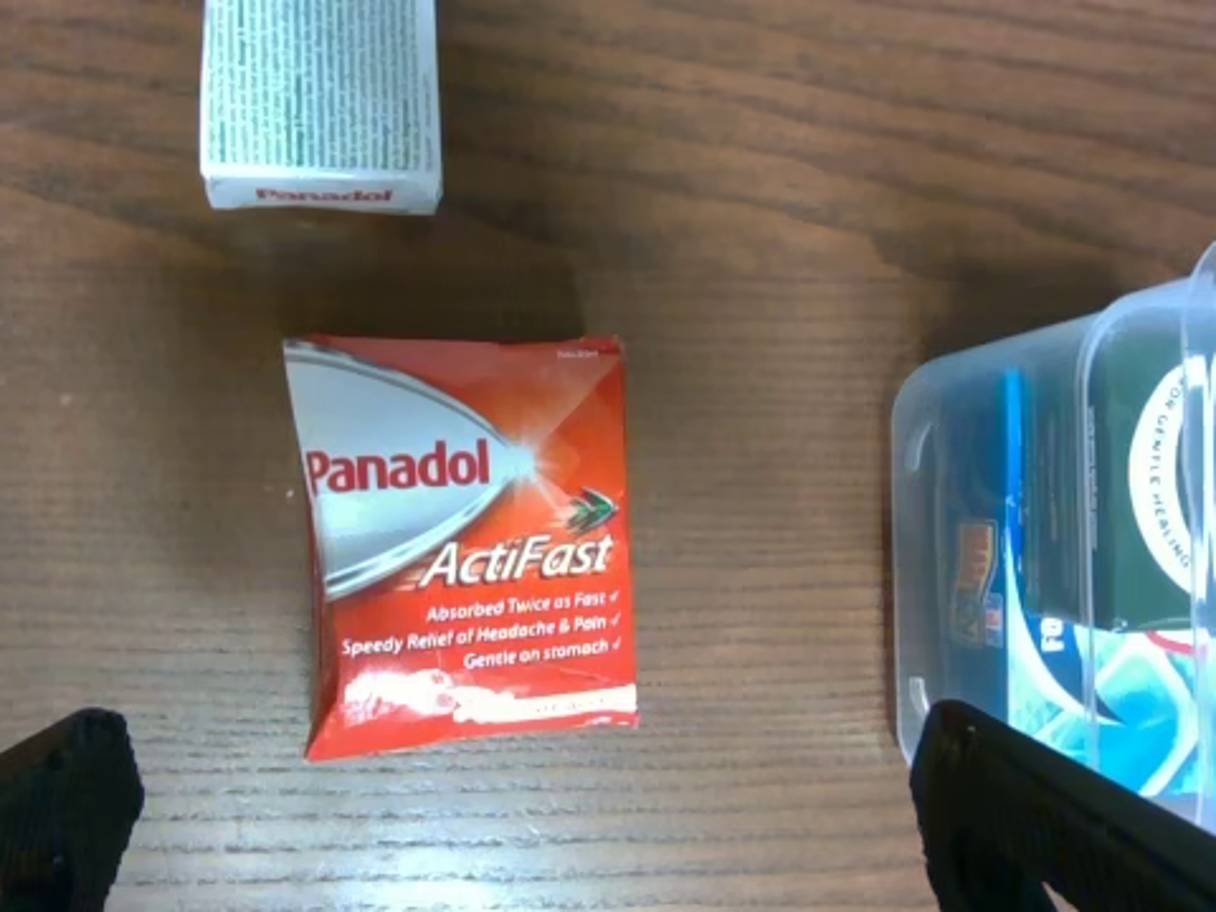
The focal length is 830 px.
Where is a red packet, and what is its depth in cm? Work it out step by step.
Location: (457, 431)
Edge pixels: (453, 342), (475, 734)
Apparent size = sqrt((475 - 453)**2 + (734 - 342)**2) = 393 px
Actual size ~ 7.8 cm
Distance from the camera = focal length * actual size / apparent size = 830 * 7.8 / 393 = 16.5 cm
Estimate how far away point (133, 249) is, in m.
0.19
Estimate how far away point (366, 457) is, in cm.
15.8
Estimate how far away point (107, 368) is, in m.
0.18
